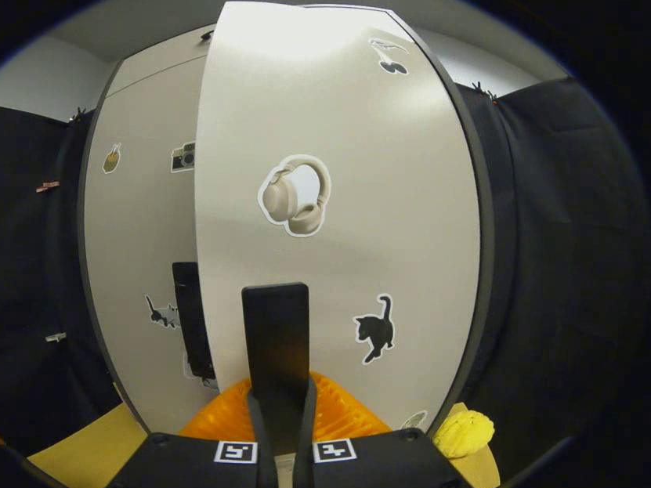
Checking: how far is point 431,161 from my camera right now? Depth: 14.0 cm.
What distance is point 367,117 from the camera at? Point 367,117 sits about 13.3 cm away.
Estimate the distance from the camera to point 468,134. Roughly 13.9 cm.
What's the camera depth reading for point 374,210? It's 13.8 cm away.
Tell me which of point 467,127 and point 238,262 sits nearer to the lens. Point 238,262.
What distance separates point 350,140 from the camera? Roughly 13.3 cm from the viewpoint.
What distance separates point 238,262 from point 367,117? Roughly 12.0 cm in a straight line.
